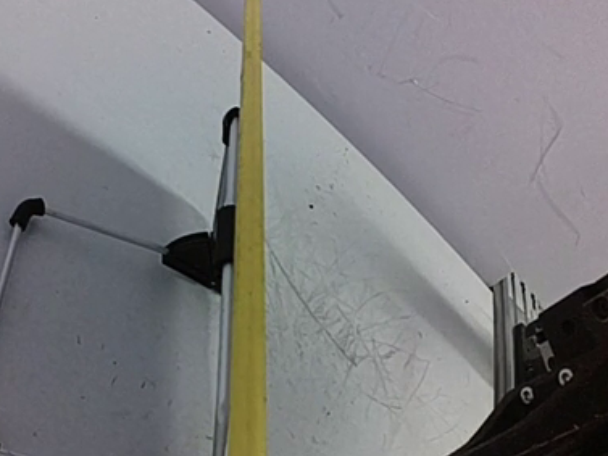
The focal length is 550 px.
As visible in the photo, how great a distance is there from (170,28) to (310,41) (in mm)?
192

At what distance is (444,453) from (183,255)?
0.286m

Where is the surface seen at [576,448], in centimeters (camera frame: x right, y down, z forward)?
(8.3, 6.4, 14.2)

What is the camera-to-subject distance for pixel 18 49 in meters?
0.381

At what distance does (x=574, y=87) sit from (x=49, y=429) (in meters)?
0.669

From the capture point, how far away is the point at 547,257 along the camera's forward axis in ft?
2.412

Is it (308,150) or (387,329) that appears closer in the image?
(387,329)

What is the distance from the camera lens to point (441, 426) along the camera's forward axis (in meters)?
0.465

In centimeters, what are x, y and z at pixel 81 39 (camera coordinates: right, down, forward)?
(-19.6, -17.2, 44.5)

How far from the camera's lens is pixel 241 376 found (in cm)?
8.6

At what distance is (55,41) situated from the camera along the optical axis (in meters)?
0.418

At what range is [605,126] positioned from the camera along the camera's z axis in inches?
24.98

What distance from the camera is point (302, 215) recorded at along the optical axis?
0.512 meters

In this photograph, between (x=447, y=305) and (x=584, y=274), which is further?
(x=584, y=274)

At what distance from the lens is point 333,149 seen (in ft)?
2.131

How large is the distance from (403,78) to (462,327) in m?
0.315

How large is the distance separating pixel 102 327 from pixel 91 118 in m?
0.179

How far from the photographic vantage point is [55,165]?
0.340 m

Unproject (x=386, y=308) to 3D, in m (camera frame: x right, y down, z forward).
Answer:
(0.079, 0.076, 0.517)

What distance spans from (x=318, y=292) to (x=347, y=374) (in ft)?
0.246

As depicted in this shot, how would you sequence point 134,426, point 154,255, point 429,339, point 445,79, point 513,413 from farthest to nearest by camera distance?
point 445,79
point 429,339
point 154,255
point 134,426
point 513,413

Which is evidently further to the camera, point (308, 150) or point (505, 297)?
point (505, 297)

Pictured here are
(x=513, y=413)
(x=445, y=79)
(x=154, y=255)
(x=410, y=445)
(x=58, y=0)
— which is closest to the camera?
(x=513, y=413)
